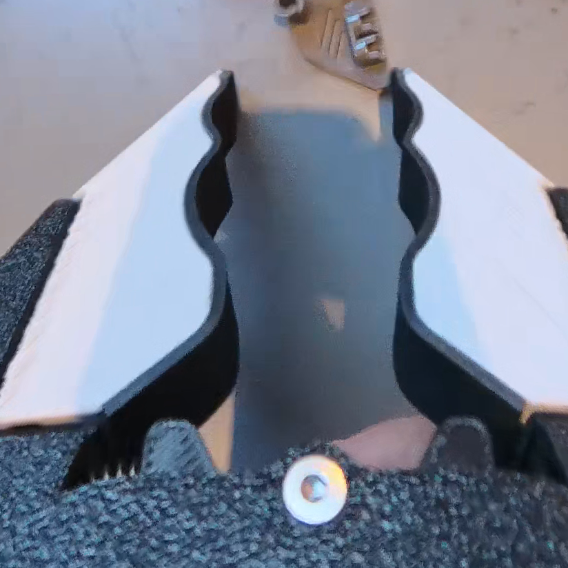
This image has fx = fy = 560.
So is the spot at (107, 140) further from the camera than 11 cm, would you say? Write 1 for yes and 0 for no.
1

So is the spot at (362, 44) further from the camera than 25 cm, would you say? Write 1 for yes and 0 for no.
0

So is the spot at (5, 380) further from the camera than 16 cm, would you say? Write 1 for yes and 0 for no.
0

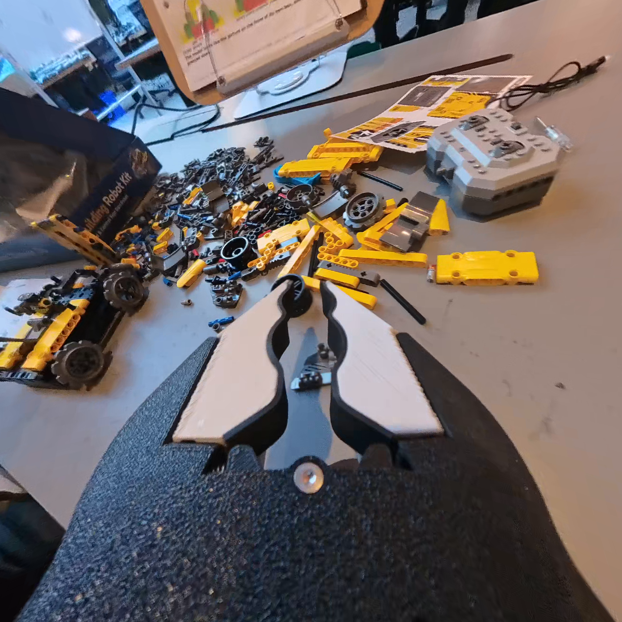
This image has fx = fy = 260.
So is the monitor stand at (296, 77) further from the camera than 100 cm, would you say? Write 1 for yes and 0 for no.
0

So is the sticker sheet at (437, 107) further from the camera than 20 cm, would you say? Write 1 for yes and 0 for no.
1

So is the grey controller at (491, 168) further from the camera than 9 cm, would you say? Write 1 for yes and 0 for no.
1

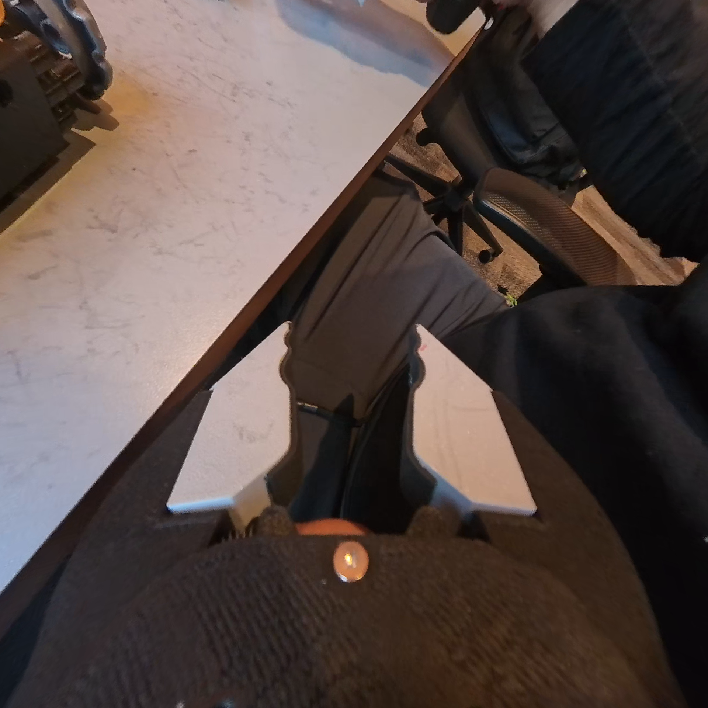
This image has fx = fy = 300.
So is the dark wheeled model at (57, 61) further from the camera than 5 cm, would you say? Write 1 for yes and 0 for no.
1

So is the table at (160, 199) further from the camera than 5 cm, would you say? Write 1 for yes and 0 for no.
1

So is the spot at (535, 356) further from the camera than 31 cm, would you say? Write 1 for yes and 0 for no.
0

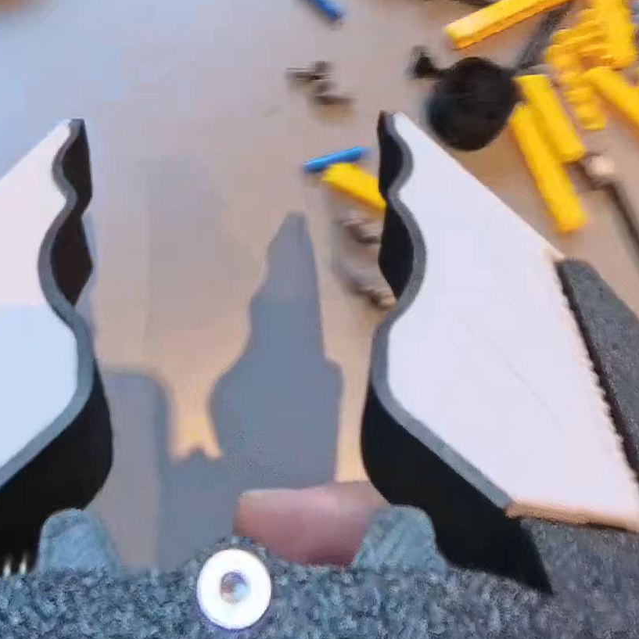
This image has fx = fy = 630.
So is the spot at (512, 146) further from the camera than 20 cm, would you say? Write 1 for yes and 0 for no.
1

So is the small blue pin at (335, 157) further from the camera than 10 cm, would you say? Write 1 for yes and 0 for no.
1

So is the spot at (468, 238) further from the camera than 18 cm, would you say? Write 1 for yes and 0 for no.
0

